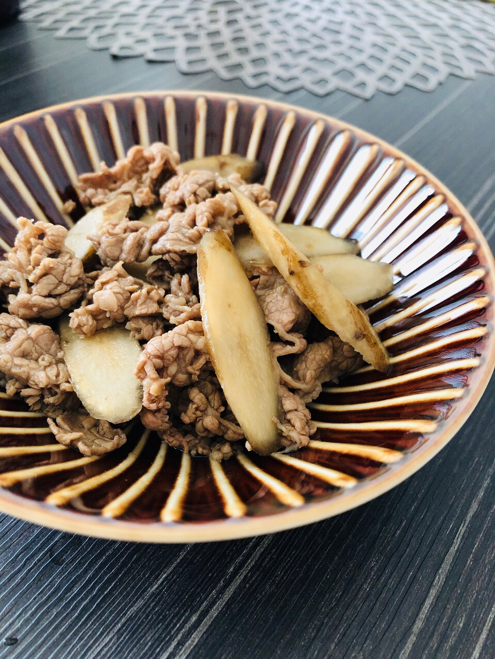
Compute the depth of the sliced root vegetable at (x=239, y=342) in camera coordinates.
Options: 9.9 inches | 15.1 inches | 6.5 inches | 23.1 inches
=> 6.5 inches
Looking at this photo, would you say the spot at (x=228, y=371) is nearer to the camera than the spot at (x=69, y=180)?
Options: No | Yes
=> Yes
Which of the sliced beef at (x=131, y=176) and the spot at (x=470, y=294) is at the front, depth-wise?
Options: the spot at (x=470, y=294) | the sliced beef at (x=131, y=176)
=> the spot at (x=470, y=294)
